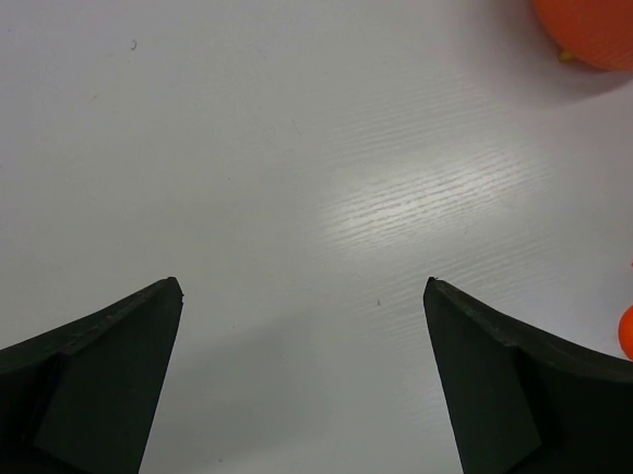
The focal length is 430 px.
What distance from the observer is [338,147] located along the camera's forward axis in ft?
0.988

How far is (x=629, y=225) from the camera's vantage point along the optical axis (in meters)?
0.318

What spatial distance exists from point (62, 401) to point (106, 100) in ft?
0.844

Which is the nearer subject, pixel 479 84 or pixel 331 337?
pixel 331 337

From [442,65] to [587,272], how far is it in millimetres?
187

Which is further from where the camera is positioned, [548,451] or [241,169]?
[241,169]

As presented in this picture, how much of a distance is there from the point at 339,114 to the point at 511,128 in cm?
12.9

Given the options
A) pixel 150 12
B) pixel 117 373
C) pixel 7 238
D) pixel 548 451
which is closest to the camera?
pixel 548 451

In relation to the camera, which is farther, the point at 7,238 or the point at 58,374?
the point at 7,238

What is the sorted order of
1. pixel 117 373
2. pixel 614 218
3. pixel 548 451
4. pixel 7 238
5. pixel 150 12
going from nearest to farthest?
pixel 548 451 < pixel 117 373 < pixel 7 238 < pixel 150 12 < pixel 614 218

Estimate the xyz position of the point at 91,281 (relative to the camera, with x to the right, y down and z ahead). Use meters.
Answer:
(-0.147, 0.029, 0.279)

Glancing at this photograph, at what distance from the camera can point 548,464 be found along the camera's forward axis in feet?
0.232

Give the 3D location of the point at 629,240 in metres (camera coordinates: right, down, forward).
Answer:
(0.235, 0.002, 0.317)

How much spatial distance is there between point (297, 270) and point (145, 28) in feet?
0.649

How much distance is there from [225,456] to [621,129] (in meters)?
0.374

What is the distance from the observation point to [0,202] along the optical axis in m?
0.277

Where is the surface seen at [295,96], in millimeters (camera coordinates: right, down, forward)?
(-15, -99, 301)

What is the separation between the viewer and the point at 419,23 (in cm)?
31.4

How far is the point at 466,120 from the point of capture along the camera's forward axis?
31.2 centimetres

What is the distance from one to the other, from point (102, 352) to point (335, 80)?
257 mm

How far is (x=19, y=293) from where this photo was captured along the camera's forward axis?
0.274 metres

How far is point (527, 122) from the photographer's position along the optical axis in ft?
1.038

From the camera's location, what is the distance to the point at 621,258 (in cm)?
31.5
